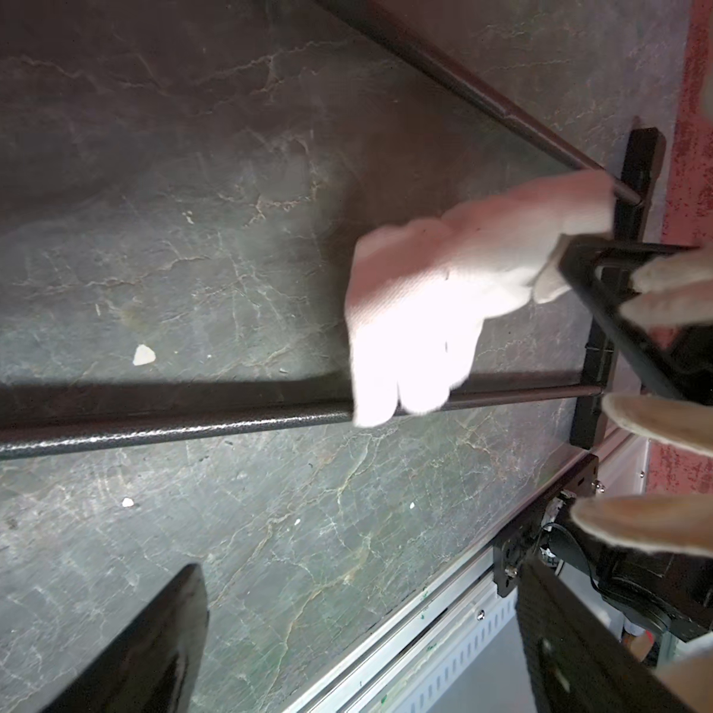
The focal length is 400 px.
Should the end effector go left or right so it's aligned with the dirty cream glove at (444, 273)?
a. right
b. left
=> a. right
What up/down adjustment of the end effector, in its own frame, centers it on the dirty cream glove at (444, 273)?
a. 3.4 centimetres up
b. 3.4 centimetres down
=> a. 3.4 centimetres up
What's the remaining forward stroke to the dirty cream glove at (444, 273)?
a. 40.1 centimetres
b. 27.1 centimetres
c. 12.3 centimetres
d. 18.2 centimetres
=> c. 12.3 centimetres
